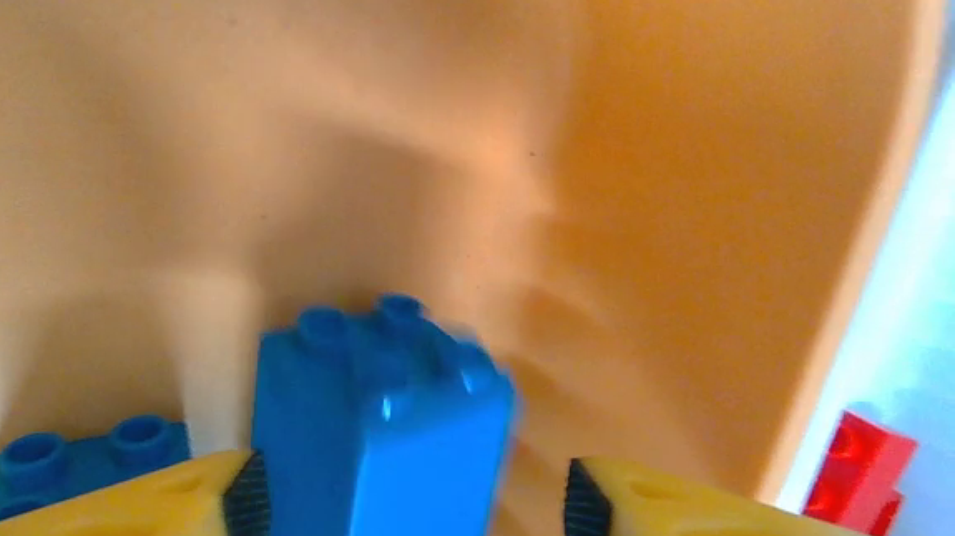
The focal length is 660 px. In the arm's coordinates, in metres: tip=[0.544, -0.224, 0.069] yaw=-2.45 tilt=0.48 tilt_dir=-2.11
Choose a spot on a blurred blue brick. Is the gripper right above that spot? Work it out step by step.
Blurred blue brick: at (374, 483)
Where the gripper would land: (401, 464)
Offset right in the picture ≈ -0.004 m
Offset up in the picture ≈ -0.002 m
Picture right, in the arm's axes = (cos(yaw), sin(yaw)) = (cos(-2.45), sin(-2.45)) = (-0.770, -0.638)
Picture up, in the arm's axes = (-sin(yaw), cos(yaw)) = (0.638, -0.770)
Move = offset right · picture right + offset up · picture up = -0.004 · (-0.770, -0.638) + (-0.002) · (0.638, -0.770) = (0.002, 0.004) m
Target = tip + move = (0.544, -0.224) + (0.002, 0.004) = (0.546, -0.220) m
Length of the move = √(0.002² + 0.004²) = 0.004 m
Lined up (within 0.02 m)? 0.004 < 0.02, so yes
